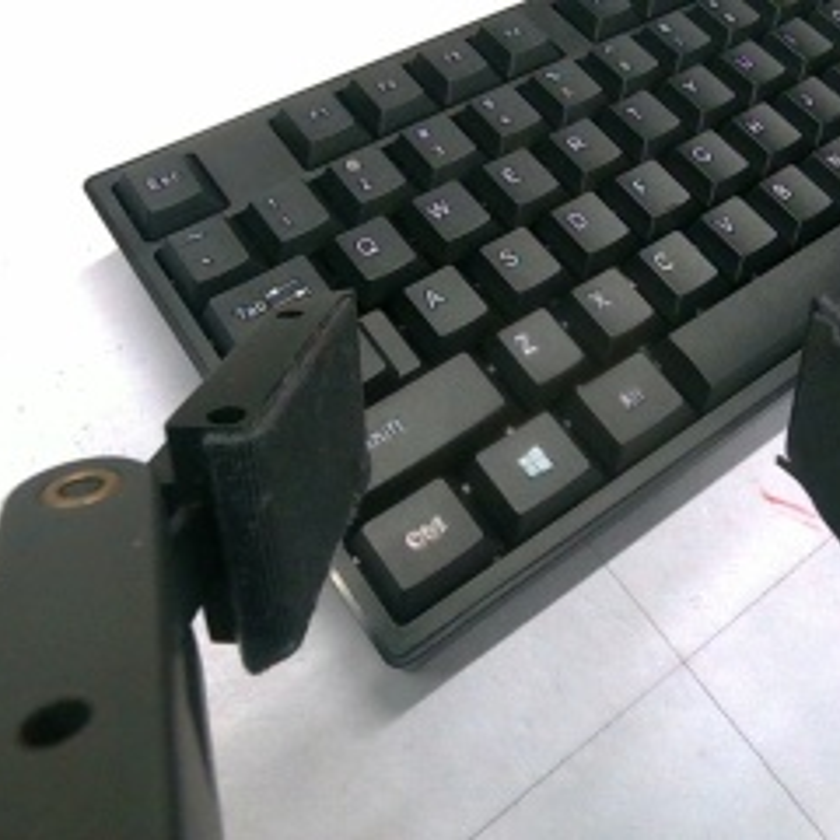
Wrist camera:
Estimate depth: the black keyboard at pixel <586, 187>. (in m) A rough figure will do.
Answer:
0.17
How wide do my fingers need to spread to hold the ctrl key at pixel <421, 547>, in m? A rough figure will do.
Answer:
0.02
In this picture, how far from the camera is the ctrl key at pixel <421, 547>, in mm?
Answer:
131
